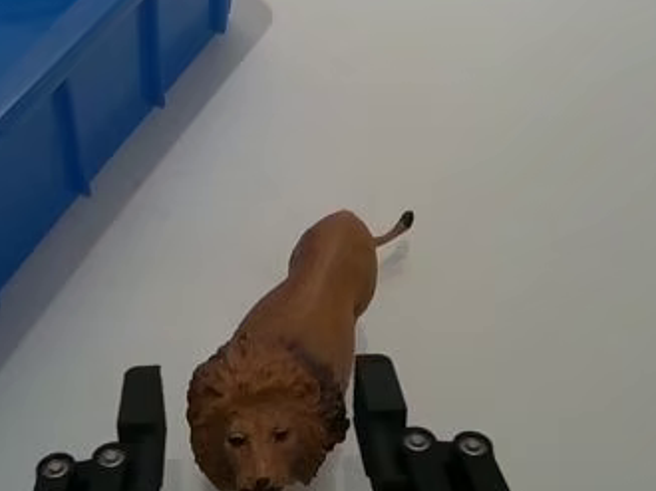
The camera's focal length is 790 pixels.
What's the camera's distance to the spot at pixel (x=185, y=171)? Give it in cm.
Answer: 26.1 cm from the camera.
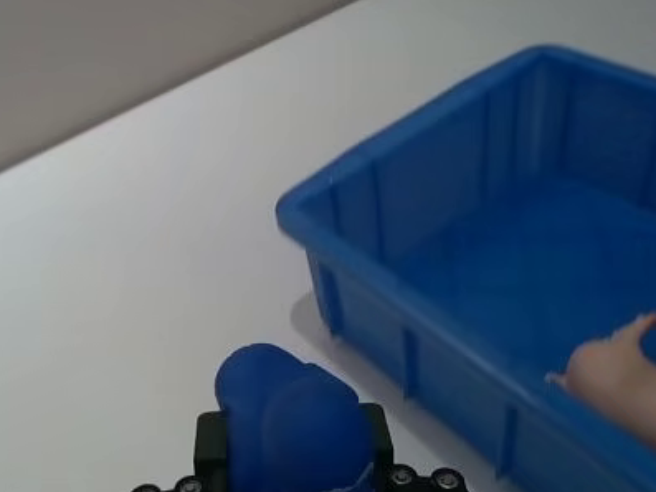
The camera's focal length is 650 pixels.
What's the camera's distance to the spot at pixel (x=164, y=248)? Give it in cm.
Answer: 36.3 cm from the camera.
